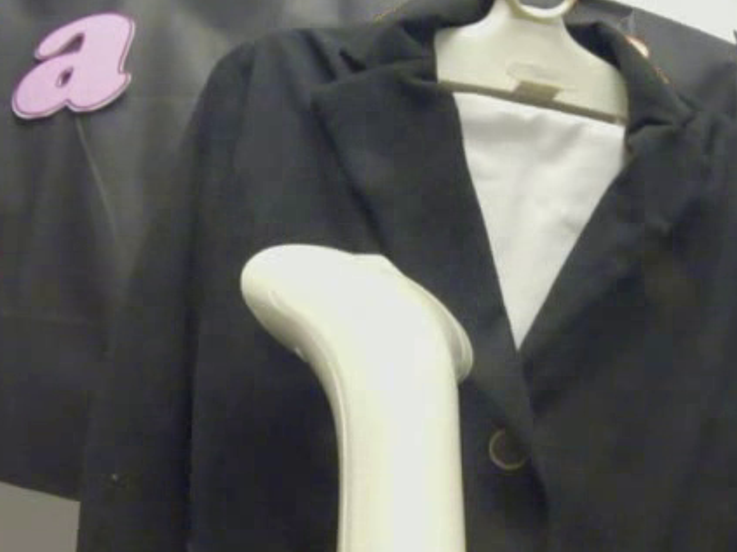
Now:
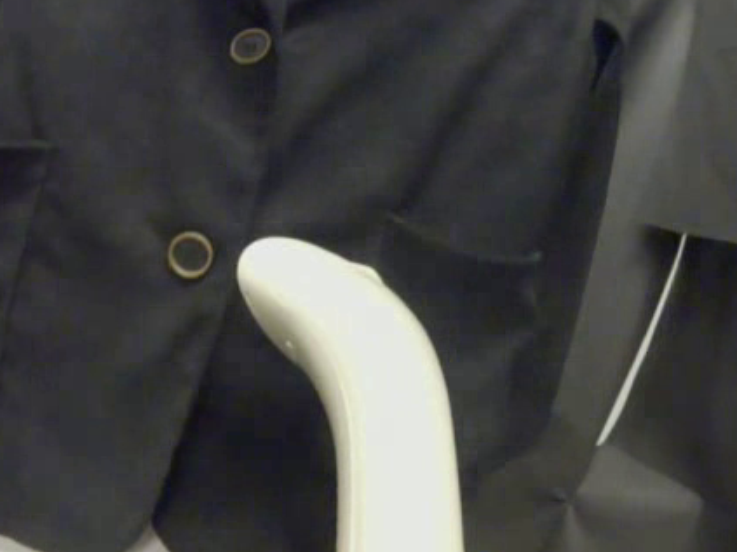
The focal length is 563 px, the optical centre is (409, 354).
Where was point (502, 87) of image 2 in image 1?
[728, 412]
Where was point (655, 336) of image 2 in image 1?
out of view
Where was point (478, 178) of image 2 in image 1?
[719, 508]
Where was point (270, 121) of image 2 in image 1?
[558, 515]
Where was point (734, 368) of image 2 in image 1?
out of view
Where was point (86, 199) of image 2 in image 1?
out of view
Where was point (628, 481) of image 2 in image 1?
out of view
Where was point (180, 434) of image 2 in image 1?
out of view
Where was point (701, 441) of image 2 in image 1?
out of view
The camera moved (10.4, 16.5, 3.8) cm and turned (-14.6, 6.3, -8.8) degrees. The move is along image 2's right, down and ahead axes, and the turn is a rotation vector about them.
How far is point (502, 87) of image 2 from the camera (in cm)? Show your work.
In image 1: (728, 412)
Lens distortion: too large to triangulate
Depth by eye ≈ 28.8 cm
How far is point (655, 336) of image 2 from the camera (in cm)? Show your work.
In image 1: out of view, so can't triangulate
Depth by eye ≈ 91.0 cm
